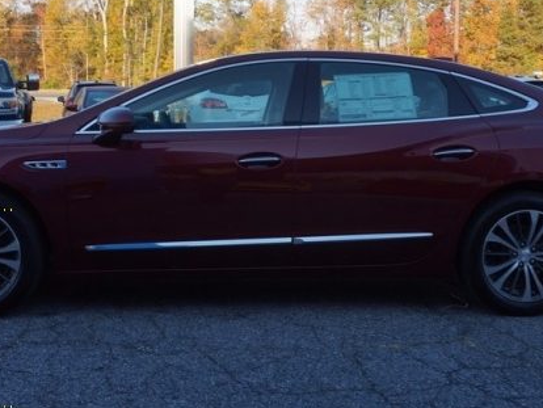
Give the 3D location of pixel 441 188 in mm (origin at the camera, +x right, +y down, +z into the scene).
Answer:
(1007, -97, 4581)

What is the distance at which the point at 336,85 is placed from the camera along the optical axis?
469cm

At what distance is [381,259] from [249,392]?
1436 millimetres

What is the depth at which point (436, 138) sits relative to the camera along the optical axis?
460 centimetres

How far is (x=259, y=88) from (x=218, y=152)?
514 mm

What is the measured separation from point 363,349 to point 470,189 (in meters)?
1.19

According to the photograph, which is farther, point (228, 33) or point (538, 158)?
point (228, 33)

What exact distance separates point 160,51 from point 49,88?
89.8 ft

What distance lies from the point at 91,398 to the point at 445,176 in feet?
7.77

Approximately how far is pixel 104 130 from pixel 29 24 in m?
76.9

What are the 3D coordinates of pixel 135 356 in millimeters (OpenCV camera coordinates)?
(-690, 768, 3964)

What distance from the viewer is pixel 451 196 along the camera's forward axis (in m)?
4.59

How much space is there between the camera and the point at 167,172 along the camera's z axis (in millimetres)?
4440

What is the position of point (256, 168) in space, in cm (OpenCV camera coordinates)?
(-9, -21, 445)

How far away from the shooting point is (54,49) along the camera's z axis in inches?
2781

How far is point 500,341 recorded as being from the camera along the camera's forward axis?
4.30m

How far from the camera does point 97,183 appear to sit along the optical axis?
4.45 meters

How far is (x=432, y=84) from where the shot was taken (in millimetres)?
4780

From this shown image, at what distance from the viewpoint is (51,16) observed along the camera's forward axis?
69722 mm

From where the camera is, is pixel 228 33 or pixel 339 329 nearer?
pixel 339 329

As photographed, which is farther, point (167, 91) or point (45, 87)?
point (45, 87)
